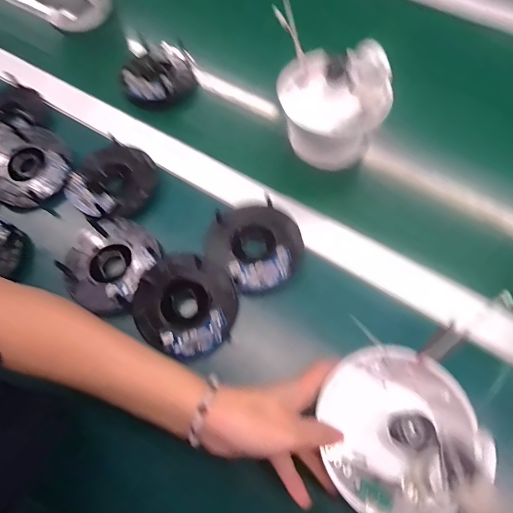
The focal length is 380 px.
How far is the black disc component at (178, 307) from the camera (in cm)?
38.5
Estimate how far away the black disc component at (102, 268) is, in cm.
41.1
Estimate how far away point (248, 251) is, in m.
0.399
